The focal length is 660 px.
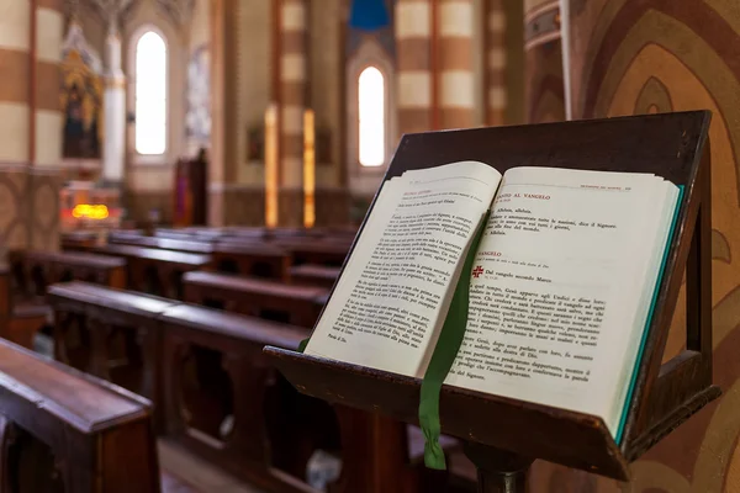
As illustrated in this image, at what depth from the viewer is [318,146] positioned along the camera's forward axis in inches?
528

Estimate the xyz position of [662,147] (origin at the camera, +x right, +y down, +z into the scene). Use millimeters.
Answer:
(386, -131, 874)

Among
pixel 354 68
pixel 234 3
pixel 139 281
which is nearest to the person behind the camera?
pixel 139 281

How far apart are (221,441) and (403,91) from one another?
8121 mm

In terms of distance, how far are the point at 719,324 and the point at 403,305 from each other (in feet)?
2.03

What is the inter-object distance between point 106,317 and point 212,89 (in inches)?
434

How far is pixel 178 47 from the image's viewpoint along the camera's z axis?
17859mm

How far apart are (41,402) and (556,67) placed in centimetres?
180

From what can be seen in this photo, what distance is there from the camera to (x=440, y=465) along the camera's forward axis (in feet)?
2.72

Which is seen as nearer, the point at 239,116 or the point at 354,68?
the point at 239,116

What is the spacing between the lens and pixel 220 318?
6.98 feet

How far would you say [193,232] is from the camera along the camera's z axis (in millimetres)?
8102

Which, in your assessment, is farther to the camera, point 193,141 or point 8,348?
point 193,141

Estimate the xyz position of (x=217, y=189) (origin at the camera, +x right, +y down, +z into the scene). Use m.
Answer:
(-2.95, -1.11, 12.86)

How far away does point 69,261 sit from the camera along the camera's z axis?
4492 mm

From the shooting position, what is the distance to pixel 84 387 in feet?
4.75

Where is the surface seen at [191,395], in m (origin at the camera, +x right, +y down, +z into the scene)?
(-0.67, 0.56, 2.49)

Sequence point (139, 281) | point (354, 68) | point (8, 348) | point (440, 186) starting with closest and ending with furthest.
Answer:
point (440, 186)
point (8, 348)
point (139, 281)
point (354, 68)

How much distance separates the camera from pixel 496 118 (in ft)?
43.1

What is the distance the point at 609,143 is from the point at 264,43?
1265 cm

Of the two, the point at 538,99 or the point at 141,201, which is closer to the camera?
the point at 538,99

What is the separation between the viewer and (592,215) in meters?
0.86

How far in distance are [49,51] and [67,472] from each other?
19.0 ft
